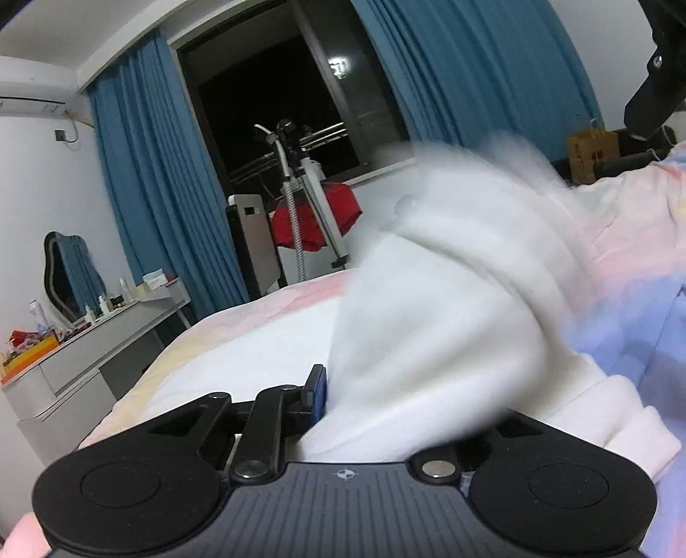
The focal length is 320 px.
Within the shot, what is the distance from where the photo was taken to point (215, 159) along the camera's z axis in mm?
1795

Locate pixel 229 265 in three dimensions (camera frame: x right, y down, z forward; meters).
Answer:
(-0.671, -0.193, 1.784)

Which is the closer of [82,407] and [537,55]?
[82,407]

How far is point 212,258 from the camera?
177.7 centimetres

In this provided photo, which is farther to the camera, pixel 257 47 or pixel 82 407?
pixel 257 47

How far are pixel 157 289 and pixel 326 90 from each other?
154.0 cm

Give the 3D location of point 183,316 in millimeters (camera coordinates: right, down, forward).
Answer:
(-1020, 112, 1851)

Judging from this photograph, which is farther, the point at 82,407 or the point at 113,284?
the point at 113,284

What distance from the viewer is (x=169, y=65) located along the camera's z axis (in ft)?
4.790

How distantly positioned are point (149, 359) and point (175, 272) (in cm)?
61.1

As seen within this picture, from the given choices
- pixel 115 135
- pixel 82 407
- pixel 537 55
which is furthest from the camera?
pixel 115 135

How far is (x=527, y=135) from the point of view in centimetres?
138.7

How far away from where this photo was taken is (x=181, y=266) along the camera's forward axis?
1.797 m

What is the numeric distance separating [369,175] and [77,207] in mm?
1873

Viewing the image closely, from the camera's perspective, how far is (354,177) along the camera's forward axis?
1673 millimetres

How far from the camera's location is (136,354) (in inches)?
67.46

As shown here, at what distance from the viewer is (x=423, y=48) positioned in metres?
1.285

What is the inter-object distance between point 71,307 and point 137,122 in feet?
4.090

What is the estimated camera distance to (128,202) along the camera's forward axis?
5.576ft

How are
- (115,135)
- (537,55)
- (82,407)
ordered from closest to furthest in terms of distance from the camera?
(82,407) → (537,55) → (115,135)

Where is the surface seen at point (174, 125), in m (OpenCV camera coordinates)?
(-1.034, -1.058, 1.541)

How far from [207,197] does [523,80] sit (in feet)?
6.423

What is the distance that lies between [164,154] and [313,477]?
2.109 m
